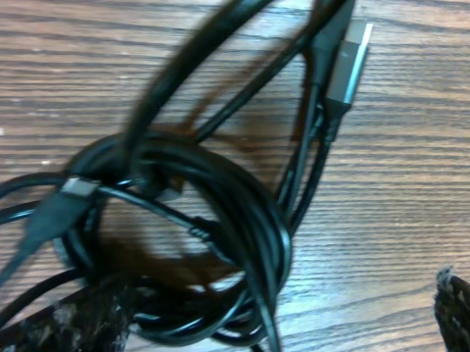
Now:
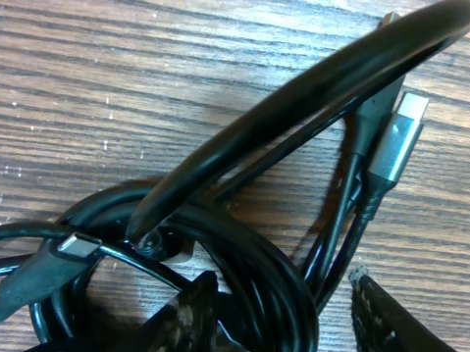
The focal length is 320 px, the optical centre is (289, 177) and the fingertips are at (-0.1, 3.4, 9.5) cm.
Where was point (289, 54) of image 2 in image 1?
out of view
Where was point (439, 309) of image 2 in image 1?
[435, 199]
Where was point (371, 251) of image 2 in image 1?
[371, 152]
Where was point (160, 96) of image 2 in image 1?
[165, 28]
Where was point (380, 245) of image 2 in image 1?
[378, 146]
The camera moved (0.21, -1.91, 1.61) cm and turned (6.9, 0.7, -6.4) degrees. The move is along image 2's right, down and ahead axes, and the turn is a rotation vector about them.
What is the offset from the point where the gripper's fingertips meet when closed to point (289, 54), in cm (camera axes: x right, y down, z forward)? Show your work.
Match in image 1: out of view, so can't triangulate
Depth by eye: about 11.3 cm
Right of the camera = (x - centre x) * depth / focal length = (289 - 289) * 11.3 / 320 = 0.0 cm
Down from the camera = (y - centre y) * depth / focal length = (54 - 177) * 11.3 / 320 = -4.3 cm
Offset = (right, down, depth) - fingertips = (0.0, -4.3, 11.3) - (-0.1, 3.4, 9.5) = (0.1, -7.7, 1.8) cm
If I closed now, would that point be between the fingertips? no
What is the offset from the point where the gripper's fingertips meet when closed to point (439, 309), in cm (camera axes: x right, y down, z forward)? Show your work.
Match in image 1: (435, 199)
Lens distortion: small
Corrected for the turn = (435, 199) rotated by (-6.9, -0.7, 6.4) degrees = (427, 254)
Disparity in y = 254 - 309 = -55 px
Pixels from centre = 254 - 177 = 77 px
Depth = (focal length * move down - pixels from centre * move ahead) / disparity = (320 * (-1.91) - 77 * 1.61) / (-55) = (-611.2 - 123.97) / (-55) = -735.17 / (-55) = 13.4 cm
Right of the camera = (x - centre x) * depth / focal length = (439 - 289) * 13.4 / 320 = 6.3 cm
Down from the camera = (y - centre y) * depth / focal length = (309 - 177) * 13.4 / 320 = 5.5 cm
Offset = (right, down, depth) - fingertips = (6.3, 5.5, 13.4) - (-0.1, 3.4, 9.5) = (6.4, 2.1, 3.9) cm
If I closed now, would that point be between the fingertips? no
